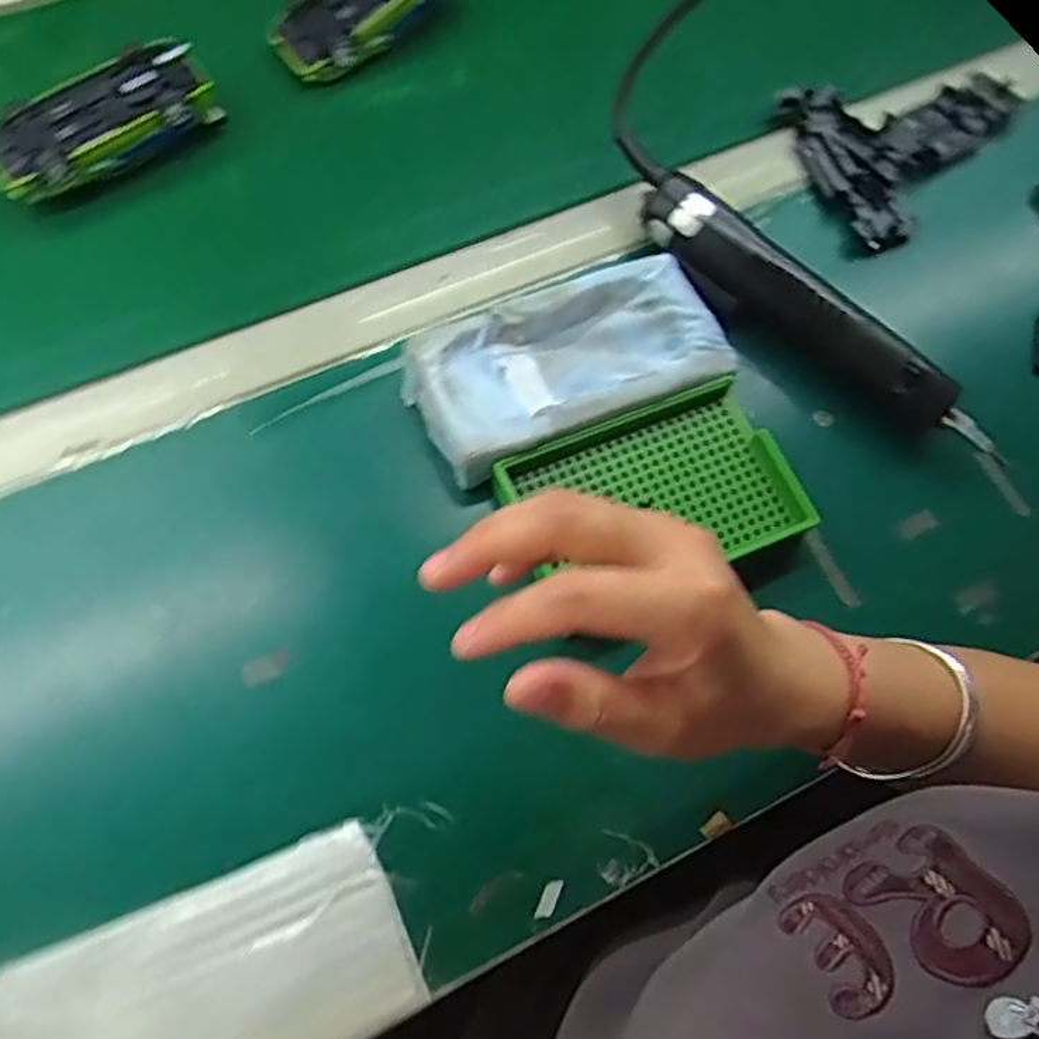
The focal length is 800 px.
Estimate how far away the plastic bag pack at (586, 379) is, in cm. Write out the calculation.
Edge pixels: (422, 422), (702, 298)
Real size: about 16.2 cm
Size in the image = sqrt((702 - 422)^2 + (422 - 298)^2) = 306 px
Depth = focal length * real size / size in the image = 800 * 16.2 / 306 = 42.4 cm
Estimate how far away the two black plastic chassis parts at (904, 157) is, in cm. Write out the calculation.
Edge pixels: (773, 105), (1022, 105)
Real size: about 16.4 cm
Size in the image = 1022 - 773 = 249 px
Depth = focal length * real size / size in the image = 800 * 16.4 / 249 = 52.7 cm
